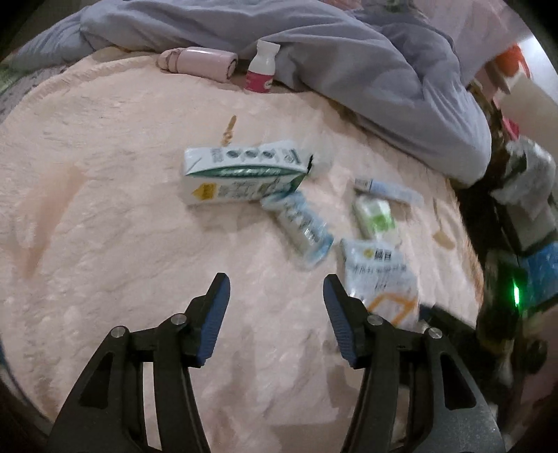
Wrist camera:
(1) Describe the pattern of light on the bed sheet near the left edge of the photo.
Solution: Small, pale, blurry patches of light are scattered over it in a dappled pattern.
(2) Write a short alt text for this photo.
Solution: Robot gripper over small packages on a bed
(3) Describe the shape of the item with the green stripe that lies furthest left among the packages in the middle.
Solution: It is a long rectangular box with flat sides and straight edges.
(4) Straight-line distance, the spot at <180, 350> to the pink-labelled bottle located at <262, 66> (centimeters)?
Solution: 39.5cm
